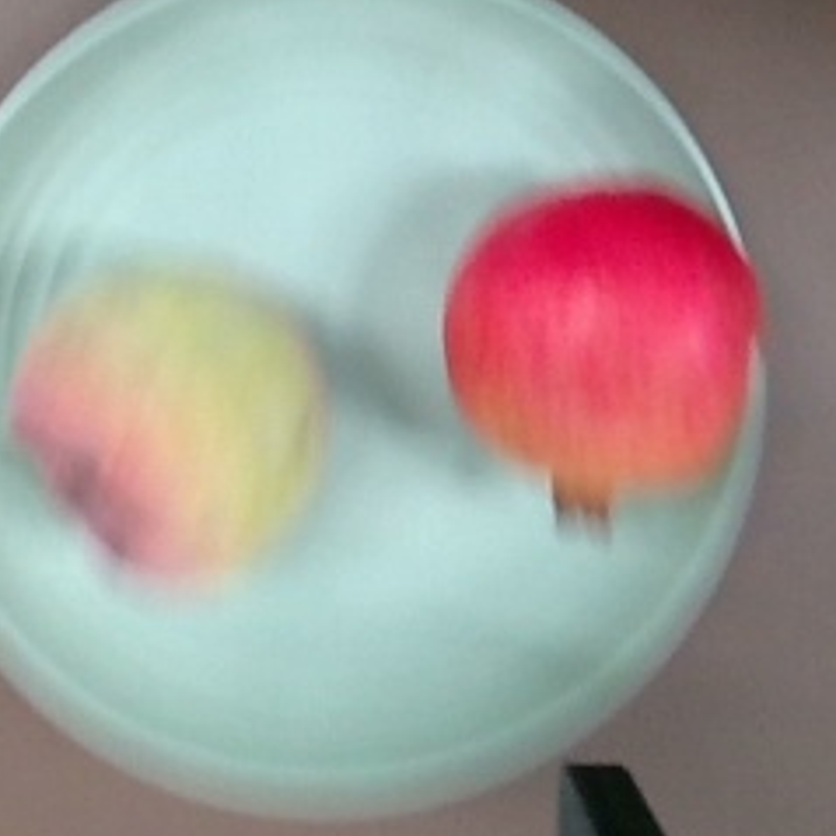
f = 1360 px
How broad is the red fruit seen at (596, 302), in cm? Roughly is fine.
8 cm
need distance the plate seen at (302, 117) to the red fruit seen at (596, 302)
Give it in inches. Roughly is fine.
4 in
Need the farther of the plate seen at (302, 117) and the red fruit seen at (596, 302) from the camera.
The plate
